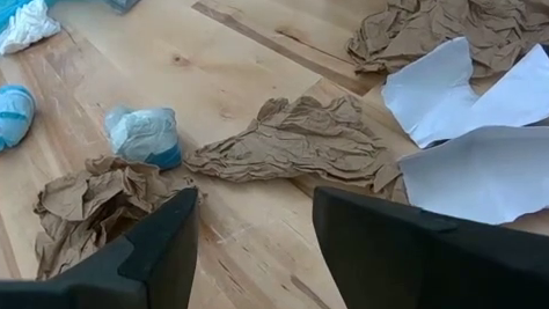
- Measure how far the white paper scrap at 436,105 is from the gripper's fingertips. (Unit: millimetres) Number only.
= 144
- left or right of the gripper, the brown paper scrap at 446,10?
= right
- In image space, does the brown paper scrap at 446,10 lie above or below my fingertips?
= above
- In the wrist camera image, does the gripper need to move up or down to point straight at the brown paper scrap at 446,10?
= up
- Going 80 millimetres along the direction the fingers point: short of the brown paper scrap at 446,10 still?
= yes
